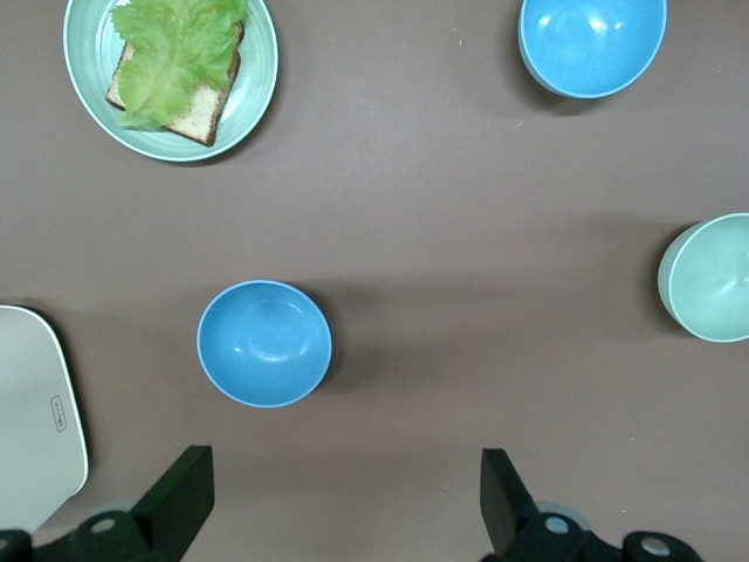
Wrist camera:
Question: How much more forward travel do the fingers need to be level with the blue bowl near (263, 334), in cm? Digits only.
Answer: 33.0

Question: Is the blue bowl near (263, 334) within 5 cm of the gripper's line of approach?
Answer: nope

